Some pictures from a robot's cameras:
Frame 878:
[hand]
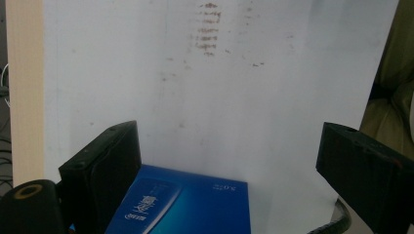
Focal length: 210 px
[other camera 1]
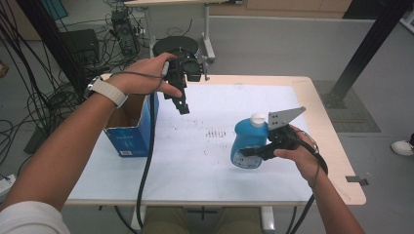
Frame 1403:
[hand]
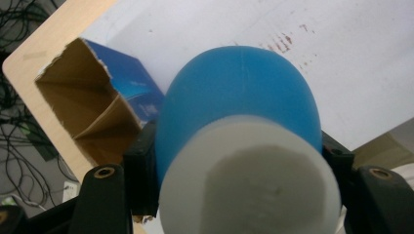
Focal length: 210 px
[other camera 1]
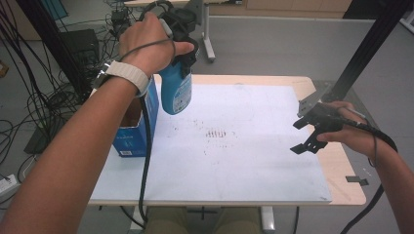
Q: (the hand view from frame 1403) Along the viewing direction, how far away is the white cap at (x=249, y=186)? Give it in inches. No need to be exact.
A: 2 inches
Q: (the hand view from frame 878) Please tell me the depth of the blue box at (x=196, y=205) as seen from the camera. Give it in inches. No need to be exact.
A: 10 inches
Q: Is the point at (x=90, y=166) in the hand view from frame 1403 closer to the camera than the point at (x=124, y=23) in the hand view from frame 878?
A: no
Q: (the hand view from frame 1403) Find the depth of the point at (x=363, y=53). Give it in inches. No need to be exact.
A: 15 inches
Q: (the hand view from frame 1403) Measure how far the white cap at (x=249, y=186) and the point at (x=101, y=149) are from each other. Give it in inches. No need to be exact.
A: 13 inches
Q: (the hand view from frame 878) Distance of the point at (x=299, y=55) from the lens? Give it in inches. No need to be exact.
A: 12 inches
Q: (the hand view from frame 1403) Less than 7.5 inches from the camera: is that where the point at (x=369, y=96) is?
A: no
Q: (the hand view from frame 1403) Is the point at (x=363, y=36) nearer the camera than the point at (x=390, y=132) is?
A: yes
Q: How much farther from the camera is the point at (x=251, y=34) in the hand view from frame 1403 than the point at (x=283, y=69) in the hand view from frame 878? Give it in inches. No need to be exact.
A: 4 inches
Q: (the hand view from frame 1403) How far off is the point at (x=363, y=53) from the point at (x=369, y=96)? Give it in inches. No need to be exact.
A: 3 inches
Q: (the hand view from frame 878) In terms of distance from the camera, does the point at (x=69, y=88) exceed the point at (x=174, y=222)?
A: yes
